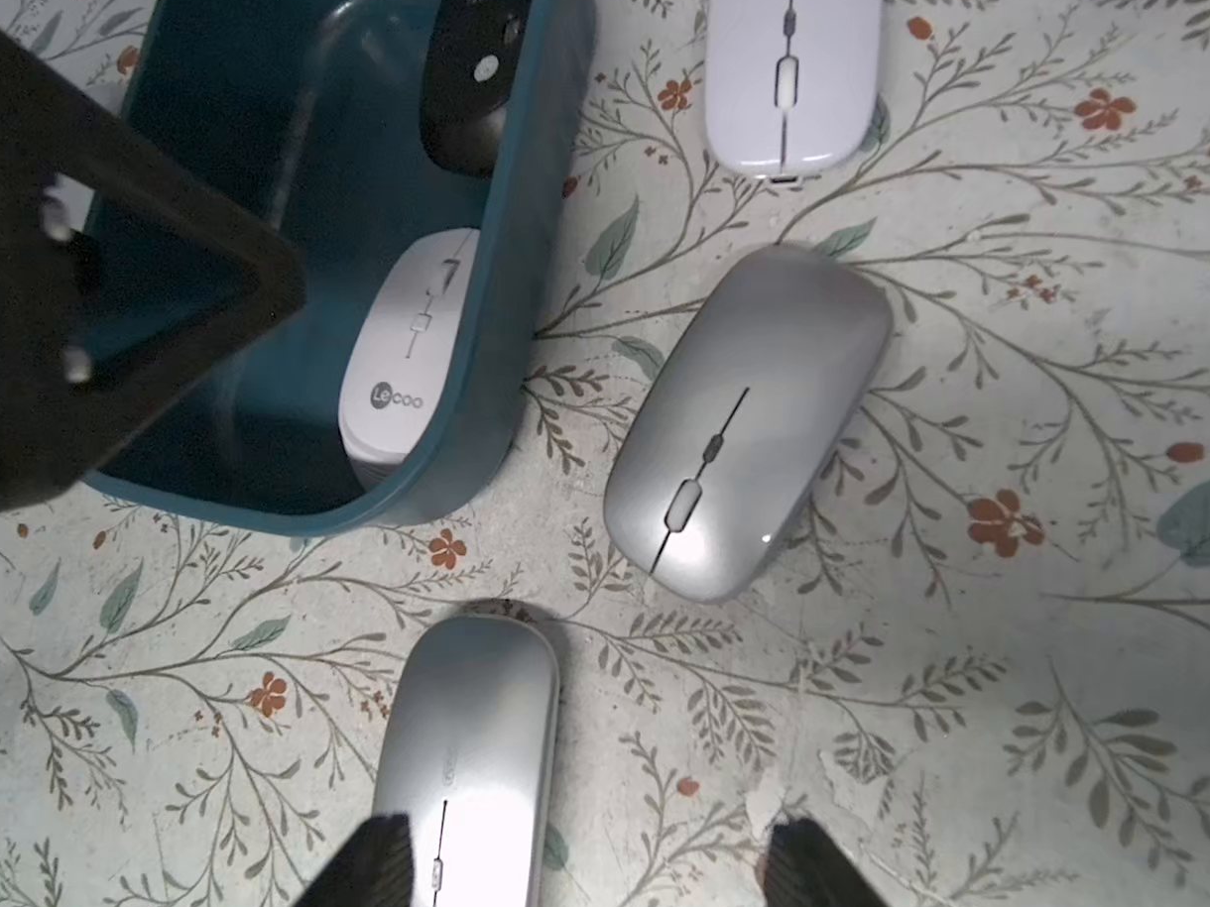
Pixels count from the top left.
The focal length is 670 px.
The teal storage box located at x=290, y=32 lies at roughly 297 millimeters from the camera.
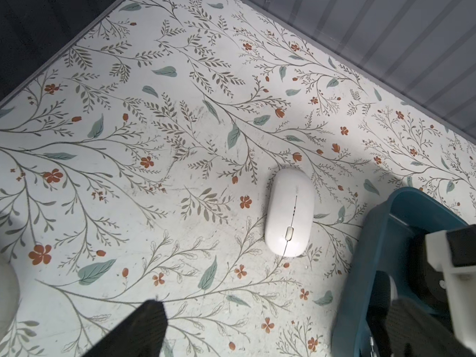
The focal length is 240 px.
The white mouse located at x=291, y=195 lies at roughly 299 millimeters from the camera.
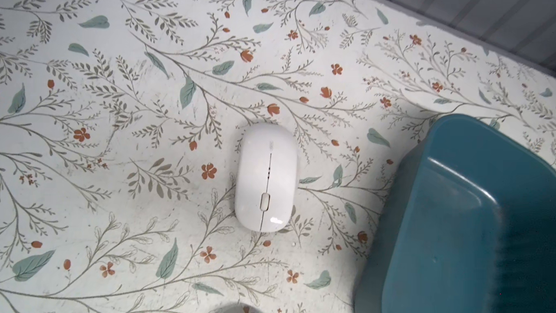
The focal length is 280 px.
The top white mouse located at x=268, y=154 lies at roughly 266 millimeters from the camera.
